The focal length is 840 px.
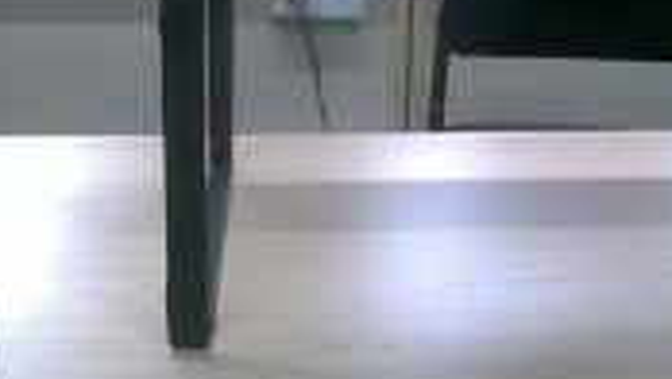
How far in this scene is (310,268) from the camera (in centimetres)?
32.8

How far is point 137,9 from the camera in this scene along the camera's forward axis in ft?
4.67

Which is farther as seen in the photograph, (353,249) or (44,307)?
(353,249)

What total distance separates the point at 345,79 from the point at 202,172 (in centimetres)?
127.5

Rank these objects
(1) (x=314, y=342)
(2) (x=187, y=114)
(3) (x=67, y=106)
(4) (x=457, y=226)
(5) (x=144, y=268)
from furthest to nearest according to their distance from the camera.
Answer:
(3) (x=67, y=106) > (4) (x=457, y=226) > (5) (x=144, y=268) > (1) (x=314, y=342) > (2) (x=187, y=114)

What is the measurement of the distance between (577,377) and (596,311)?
0.162 feet

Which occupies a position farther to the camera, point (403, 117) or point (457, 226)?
point (403, 117)

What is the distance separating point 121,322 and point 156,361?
30 mm

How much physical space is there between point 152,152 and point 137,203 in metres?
0.09

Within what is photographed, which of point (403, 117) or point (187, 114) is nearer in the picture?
point (187, 114)

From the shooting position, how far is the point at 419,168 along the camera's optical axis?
1.502 feet

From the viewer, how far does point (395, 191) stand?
423mm

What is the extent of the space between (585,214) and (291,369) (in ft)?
0.65

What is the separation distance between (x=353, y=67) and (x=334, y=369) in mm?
1264

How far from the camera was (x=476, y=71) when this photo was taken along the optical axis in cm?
145.2

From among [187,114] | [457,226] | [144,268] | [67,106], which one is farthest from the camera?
[67,106]

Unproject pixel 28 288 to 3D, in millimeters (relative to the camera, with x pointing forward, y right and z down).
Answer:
(303, -113, 36)

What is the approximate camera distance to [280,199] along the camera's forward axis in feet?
1.33

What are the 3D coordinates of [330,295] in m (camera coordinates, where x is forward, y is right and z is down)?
(0.302, -0.002, 0.038)

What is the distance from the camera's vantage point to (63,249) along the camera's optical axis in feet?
1.11

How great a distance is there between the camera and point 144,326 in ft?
0.91

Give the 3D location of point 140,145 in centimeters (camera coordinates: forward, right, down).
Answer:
(49.7, -11.7, -2.7)

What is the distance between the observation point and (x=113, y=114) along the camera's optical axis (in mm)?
1460
